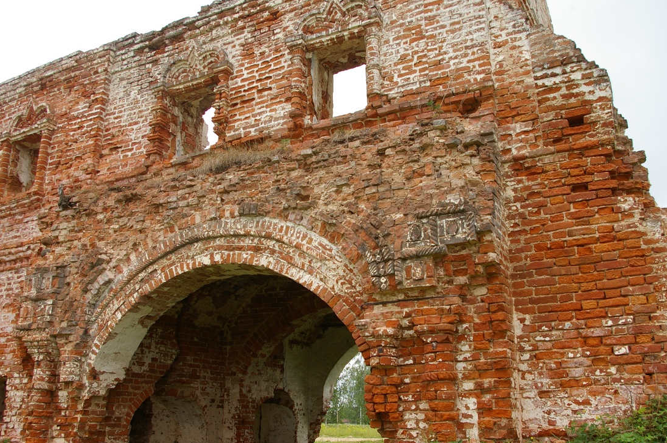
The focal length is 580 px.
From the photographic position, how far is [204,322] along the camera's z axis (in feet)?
27.5

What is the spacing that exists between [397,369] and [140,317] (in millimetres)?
3412

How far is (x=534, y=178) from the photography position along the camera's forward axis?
5.36 metres

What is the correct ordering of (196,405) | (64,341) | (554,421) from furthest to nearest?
(196,405), (64,341), (554,421)

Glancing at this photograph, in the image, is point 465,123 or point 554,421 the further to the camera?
point 465,123

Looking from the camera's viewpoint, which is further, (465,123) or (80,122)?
(80,122)

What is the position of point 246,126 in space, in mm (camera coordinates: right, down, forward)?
(-1061, -1157, 7061)

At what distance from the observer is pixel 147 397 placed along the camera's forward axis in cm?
752

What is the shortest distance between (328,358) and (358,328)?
526 cm

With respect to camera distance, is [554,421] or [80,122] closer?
[554,421]

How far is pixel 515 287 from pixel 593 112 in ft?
5.85

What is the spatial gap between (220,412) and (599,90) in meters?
6.60

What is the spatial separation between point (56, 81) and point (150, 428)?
5525 millimetres

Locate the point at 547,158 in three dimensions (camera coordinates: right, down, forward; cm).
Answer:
(200, -59, 535)

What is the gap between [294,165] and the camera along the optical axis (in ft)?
20.2

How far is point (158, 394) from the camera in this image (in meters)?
8.02

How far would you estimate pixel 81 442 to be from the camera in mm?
6583

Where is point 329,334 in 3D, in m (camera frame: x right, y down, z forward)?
(-0.07, 1.96, 9.95)

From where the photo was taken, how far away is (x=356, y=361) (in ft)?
118

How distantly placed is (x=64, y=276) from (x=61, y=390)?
139 cm

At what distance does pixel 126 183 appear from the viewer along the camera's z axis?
24.3 ft

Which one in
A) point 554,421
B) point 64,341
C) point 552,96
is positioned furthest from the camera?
point 64,341

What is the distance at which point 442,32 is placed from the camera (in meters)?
6.18
